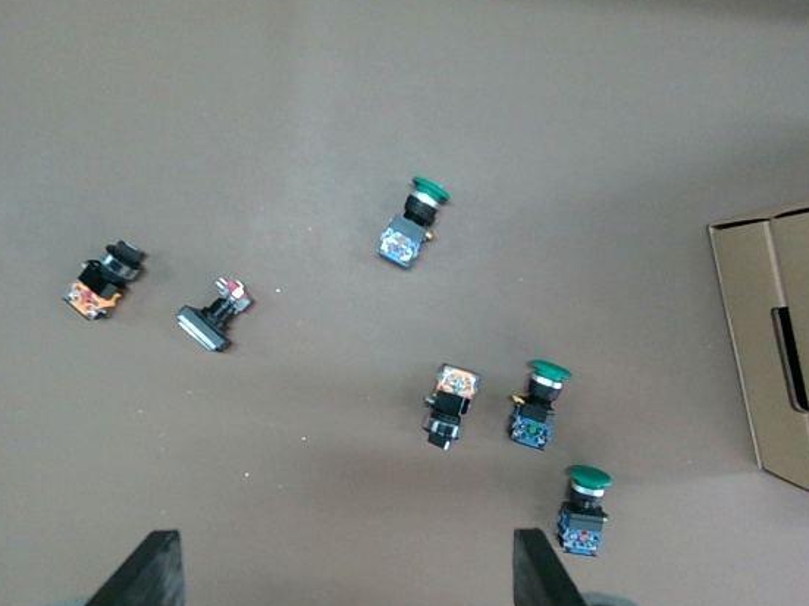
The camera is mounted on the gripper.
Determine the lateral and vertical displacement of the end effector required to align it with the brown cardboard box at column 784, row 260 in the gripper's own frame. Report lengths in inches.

right 12.6 inches / up 3.6 inches

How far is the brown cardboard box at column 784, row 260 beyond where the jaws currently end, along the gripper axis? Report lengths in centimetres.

28.0 centimetres

